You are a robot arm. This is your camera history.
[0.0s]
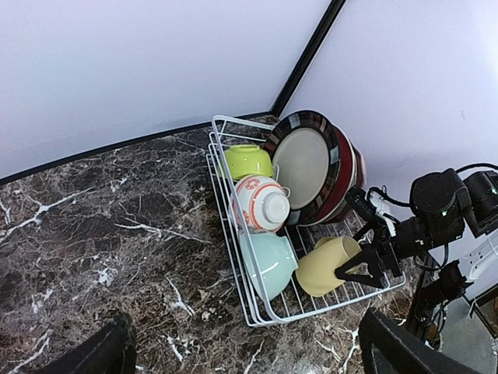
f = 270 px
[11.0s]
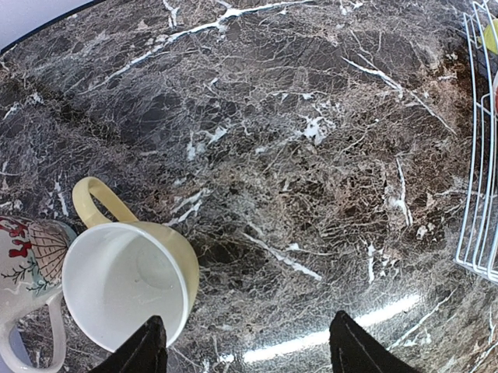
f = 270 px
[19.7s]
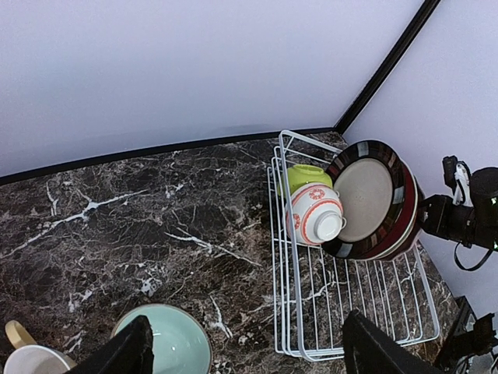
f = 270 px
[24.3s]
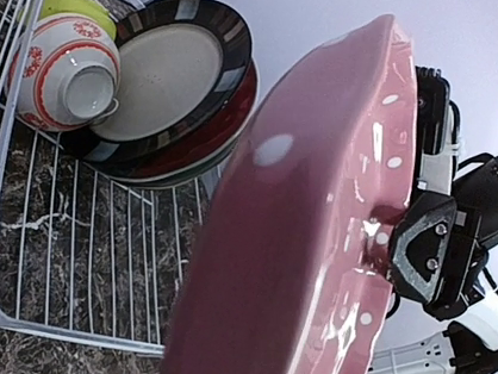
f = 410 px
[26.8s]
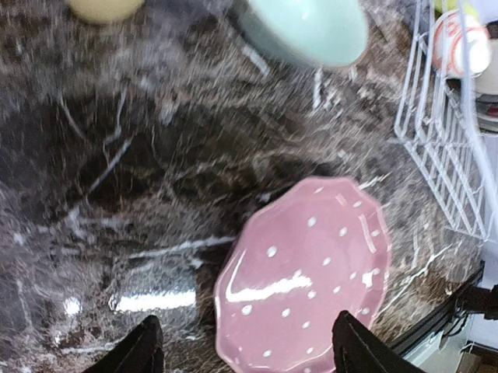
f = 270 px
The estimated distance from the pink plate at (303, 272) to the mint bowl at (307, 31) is 20cm.
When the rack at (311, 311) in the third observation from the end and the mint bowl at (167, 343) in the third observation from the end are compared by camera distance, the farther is the rack.
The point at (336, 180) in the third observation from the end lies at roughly 52cm from the camera.
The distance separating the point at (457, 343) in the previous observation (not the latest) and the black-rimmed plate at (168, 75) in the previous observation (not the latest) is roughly 53cm.
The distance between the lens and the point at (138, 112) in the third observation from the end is 45cm.
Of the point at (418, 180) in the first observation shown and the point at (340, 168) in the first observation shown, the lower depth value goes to the point at (418, 180) in the first observation shown.
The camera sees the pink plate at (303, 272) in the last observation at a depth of 21cm.
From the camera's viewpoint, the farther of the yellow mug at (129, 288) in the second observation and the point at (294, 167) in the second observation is the point at (294, 167) in the second observation.
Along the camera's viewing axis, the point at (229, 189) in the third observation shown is 52cm out.
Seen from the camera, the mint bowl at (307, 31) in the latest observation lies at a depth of 19cm.
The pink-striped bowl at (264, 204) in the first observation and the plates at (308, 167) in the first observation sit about 12cm from each other.
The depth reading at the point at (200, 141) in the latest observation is 18cm.
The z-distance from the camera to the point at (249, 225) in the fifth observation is 17cm.
